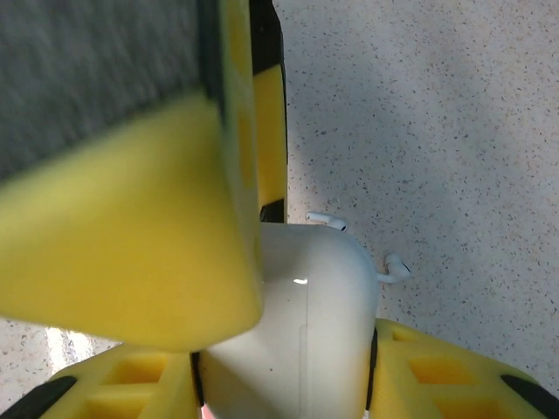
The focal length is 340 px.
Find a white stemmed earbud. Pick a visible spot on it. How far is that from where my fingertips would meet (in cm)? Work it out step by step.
Where the fingertips would meet: at (285, 339), depth ≈ 9.3 cm
White stemmed earbud: at (398, 272), depth ≈ 27.9 cm
Ahead = object depth - fingertip depth = 27.9 - 9.3 = 18.6 cm
Right of the fingertips ≈ 9.5 cm
Down from the fingertips ≈ 1.4 cm
Straight-line distance = √(ahead² + right² + down²) = √(18.6² + 9.5² + 1.4²) = 20.9 cm
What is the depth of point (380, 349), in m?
0.07
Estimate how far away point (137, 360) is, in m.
0.07
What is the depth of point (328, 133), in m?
0.31
